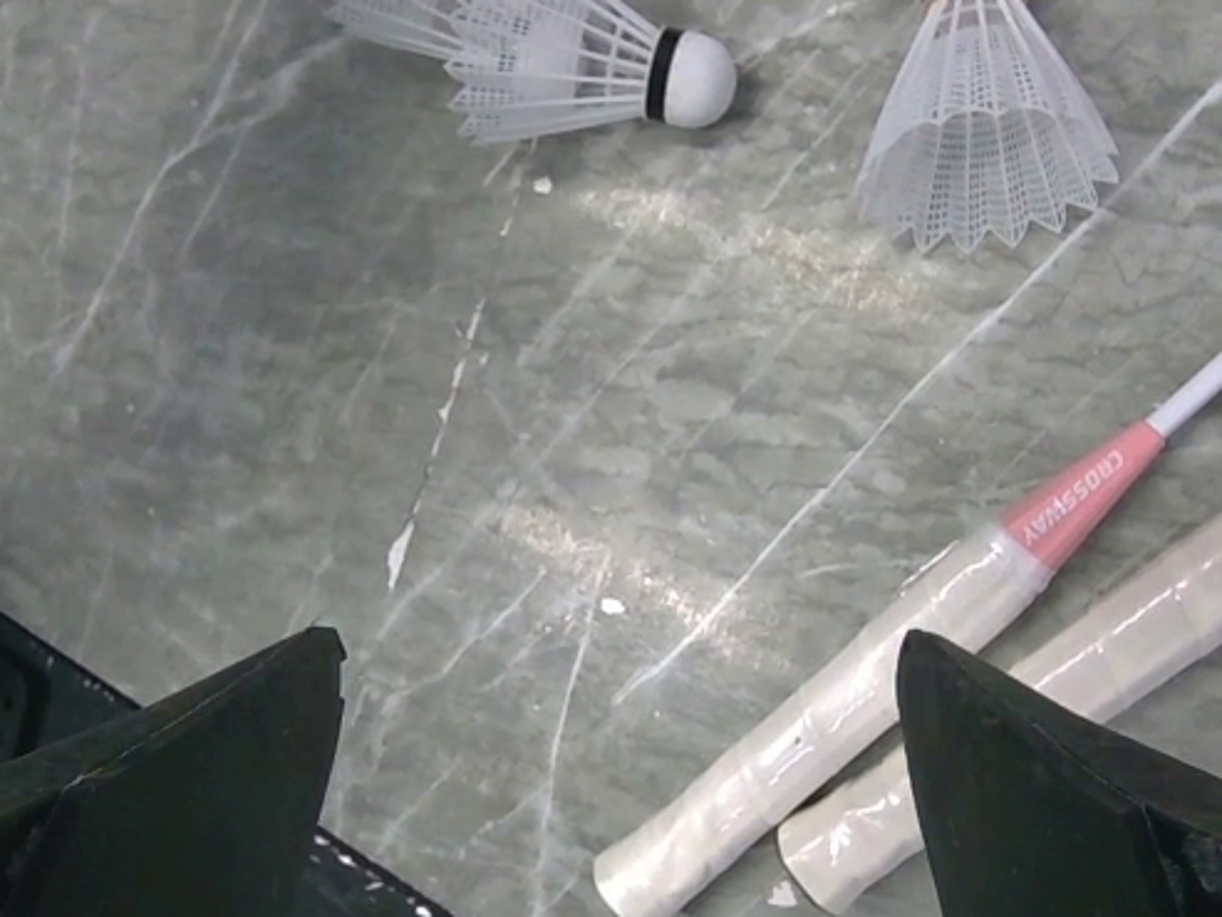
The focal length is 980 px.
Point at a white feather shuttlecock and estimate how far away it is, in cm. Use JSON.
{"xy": [992, 140], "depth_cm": 26.9}
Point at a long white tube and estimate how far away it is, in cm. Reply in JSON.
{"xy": [970, 593], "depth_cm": 25.9}
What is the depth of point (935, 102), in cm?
22.7
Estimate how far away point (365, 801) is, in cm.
36.9
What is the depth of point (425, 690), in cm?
35.5
